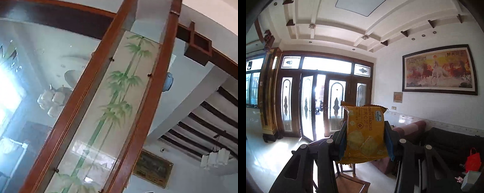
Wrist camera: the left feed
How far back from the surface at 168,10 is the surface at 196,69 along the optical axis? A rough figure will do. 20 inches
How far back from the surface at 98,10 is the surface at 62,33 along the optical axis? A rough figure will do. 6 inches
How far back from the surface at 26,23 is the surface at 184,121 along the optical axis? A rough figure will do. 74 inches
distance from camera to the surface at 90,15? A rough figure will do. 38 inches
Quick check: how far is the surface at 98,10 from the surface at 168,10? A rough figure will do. 18 inches
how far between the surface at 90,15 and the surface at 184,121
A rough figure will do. 97 inches
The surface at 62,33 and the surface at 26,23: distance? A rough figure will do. 11 inches
